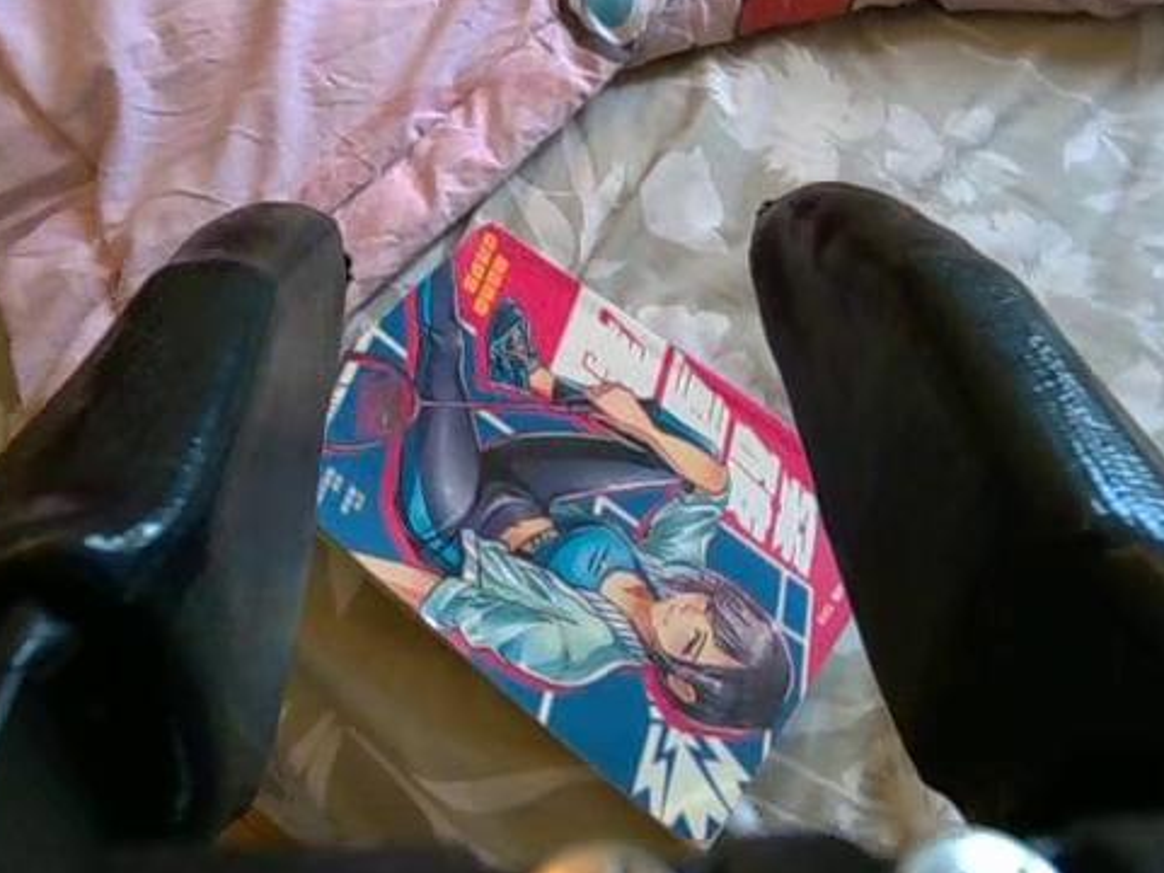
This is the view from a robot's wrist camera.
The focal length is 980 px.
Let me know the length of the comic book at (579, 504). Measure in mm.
Approximately 200 mm.
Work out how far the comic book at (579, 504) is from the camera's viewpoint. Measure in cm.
Approximately 34.6 cm.
